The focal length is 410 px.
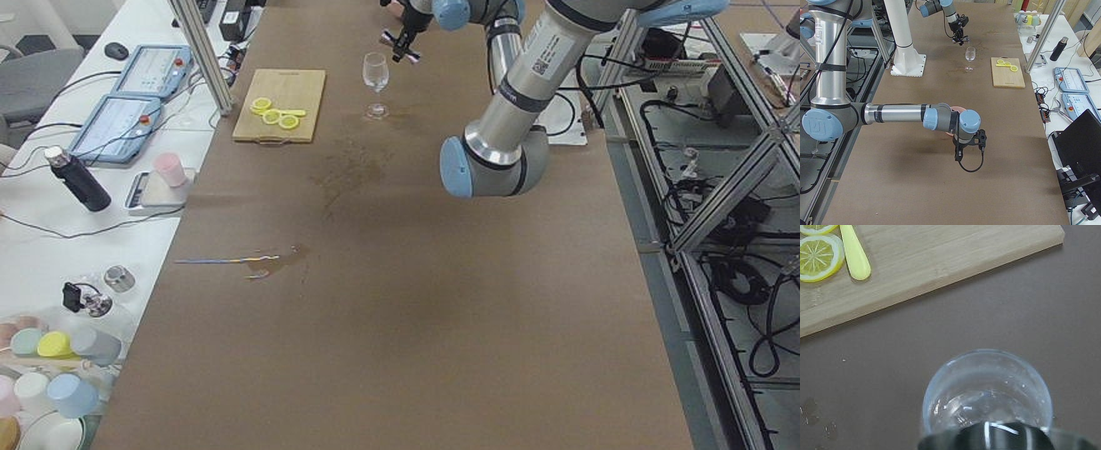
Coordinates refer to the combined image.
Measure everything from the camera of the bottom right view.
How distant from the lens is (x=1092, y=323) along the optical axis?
42.6cm

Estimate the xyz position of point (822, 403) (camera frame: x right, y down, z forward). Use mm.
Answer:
(-126, 65, 409)

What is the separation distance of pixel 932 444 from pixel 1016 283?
0.784 feet

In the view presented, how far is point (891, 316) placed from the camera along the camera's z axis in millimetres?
446

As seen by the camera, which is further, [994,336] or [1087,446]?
[994,336]

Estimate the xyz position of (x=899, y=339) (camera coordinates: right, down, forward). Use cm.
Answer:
(-5.3, 0.2, 43.3)

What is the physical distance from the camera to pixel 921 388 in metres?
0.409

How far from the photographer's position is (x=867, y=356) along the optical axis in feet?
1.403

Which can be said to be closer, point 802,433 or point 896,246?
point 802,433

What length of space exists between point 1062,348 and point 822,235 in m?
0.287

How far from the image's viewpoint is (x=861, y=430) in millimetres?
395

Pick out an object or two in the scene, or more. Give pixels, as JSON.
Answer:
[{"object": "glass", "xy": [987, 392]}]

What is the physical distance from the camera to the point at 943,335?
16.99 inches

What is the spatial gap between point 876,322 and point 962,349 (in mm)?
97

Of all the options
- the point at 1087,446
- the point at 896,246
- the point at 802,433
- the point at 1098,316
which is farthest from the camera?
the point at 896,246

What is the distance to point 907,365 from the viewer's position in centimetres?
42.0

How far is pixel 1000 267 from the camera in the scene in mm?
463

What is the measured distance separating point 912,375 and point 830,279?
13.9 centimetres
